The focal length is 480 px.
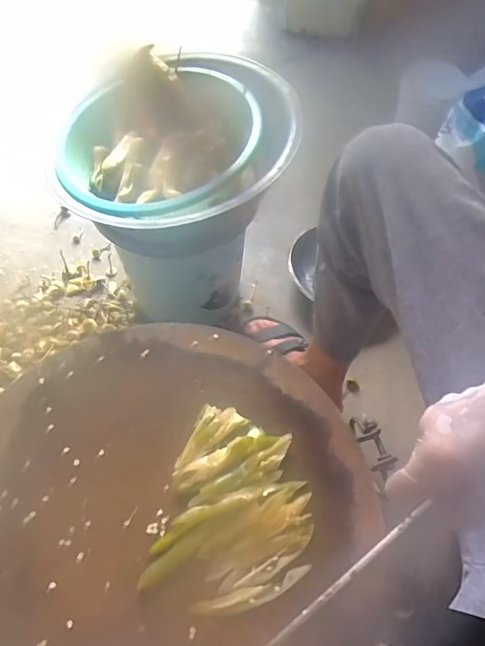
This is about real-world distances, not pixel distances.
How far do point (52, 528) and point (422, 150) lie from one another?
1.538 feet

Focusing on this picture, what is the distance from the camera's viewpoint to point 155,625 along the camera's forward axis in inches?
13.28

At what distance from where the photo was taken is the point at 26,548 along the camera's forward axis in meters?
0.362

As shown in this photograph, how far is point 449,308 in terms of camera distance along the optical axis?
43.1cm

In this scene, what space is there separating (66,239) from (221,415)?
2.449ft

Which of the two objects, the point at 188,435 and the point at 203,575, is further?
the point at 188,435

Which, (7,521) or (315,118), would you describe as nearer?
(7,521)

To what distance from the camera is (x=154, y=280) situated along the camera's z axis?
80.1cm

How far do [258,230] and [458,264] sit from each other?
0.614 m

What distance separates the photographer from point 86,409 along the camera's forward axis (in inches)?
16.57

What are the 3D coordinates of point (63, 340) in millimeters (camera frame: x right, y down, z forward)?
(-325, 32, 866)

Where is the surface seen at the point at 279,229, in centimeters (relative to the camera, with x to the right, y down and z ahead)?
(7.8, -20.0, 101.4)

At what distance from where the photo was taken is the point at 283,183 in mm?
972

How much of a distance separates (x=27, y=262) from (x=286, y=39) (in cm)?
91.2

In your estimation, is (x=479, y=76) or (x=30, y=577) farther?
(x=479, y=76)

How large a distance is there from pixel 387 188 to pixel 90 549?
16.04 inches

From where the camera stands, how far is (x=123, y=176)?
65.1 cm

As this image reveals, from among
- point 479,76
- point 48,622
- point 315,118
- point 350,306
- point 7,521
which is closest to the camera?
point 48,622

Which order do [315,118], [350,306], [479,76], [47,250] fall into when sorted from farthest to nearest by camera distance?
1. [315,118]
2. [479,76]
3. [47,250]
4. [350,306]

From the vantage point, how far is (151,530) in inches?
14.53

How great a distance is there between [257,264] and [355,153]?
54.4 centimetres

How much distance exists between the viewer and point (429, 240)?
17.32 inches

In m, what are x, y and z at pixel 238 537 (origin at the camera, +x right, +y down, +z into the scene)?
(-0.003, 0.161, 0.358)
